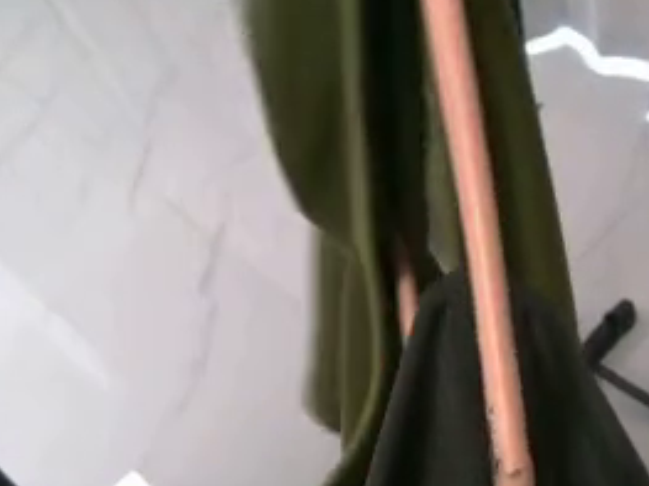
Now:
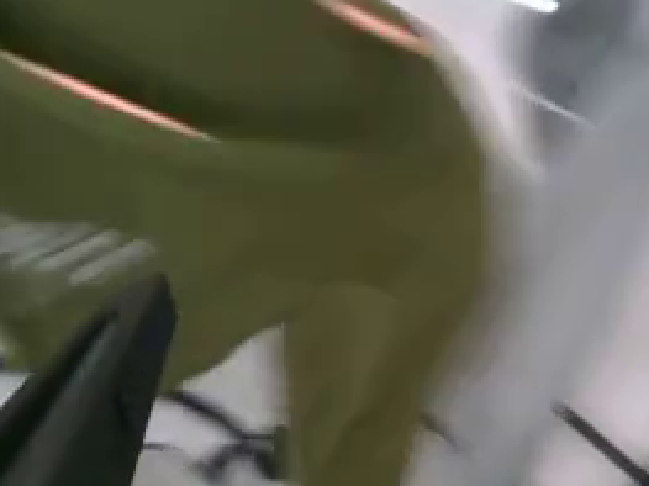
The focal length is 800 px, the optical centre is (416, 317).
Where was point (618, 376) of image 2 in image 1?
out of view
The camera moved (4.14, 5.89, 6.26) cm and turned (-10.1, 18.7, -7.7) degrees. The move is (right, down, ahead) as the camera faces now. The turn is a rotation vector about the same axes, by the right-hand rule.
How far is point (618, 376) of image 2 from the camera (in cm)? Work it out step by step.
In image 1: out of view, so can't triangulate
Depth by eye ≈ 122.8 cm
